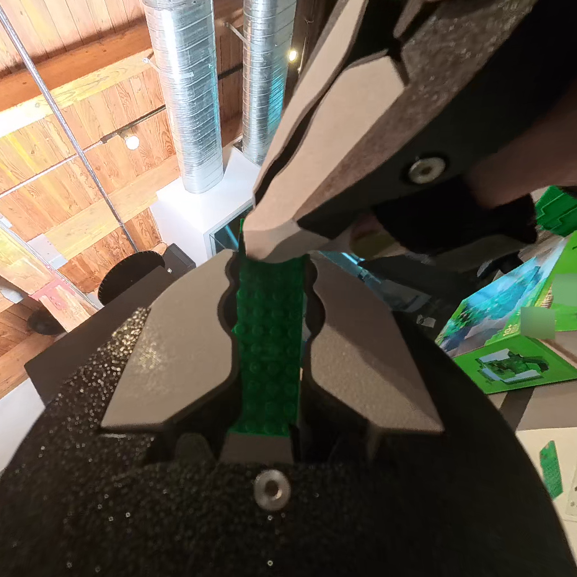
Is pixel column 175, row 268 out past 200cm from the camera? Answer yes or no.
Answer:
yes
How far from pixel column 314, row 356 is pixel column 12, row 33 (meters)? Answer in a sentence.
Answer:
The actual distance between pixel column 12, row 33 and pixel column 314, row 356 is close to 2.298m.
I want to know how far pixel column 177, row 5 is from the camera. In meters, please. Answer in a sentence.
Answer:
The range from the camera to pixel column 177, row 5 is 1.741m.
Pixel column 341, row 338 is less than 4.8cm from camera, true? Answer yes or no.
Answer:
no
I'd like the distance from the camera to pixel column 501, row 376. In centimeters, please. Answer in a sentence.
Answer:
In this image, the depth of pixel column 501, row 376 is roughly 46.8cm.
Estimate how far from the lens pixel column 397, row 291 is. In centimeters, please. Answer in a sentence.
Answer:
Along the camera's viewing axis, pixel column 397, row 291 is 395.0cm out.
